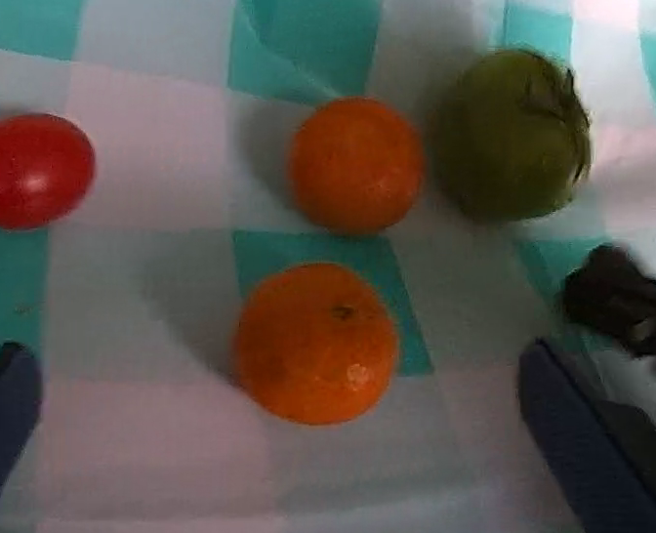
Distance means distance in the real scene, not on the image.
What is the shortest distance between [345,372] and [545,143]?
0.11 meters

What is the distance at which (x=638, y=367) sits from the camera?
20.2cm

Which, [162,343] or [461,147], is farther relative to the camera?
[461,147]

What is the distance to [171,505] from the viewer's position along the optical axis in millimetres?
128

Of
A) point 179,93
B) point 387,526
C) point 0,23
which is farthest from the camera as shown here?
point 179,93

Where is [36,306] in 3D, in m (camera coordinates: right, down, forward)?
(-0.077, 0.012, 0.148)

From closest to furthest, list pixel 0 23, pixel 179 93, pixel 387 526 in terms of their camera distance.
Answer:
pixel 387 526 → pixel 0 23 → pixel 179 93

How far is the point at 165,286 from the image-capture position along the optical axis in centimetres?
16.6

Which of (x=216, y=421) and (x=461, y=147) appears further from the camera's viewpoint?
(x=461, y=147)

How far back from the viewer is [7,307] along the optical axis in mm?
144

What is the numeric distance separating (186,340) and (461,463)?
3.24 inches

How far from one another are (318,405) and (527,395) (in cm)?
4.7

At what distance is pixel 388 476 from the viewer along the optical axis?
0.491 ft

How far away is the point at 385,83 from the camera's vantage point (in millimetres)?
225

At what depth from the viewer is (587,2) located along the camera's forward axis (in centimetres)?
25.3

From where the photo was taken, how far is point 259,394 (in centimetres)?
14.1

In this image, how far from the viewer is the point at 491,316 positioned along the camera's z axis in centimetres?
20.0

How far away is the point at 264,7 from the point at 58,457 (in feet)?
0.55

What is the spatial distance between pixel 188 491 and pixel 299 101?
0.14 meters

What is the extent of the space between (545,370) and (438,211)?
13.0 centimetres

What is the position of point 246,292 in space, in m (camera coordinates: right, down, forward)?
(-0.024, 0.008, 0.175)

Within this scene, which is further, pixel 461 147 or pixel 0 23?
pixel 461 147

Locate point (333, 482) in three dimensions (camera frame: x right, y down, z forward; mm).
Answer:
(2, 54, 144)
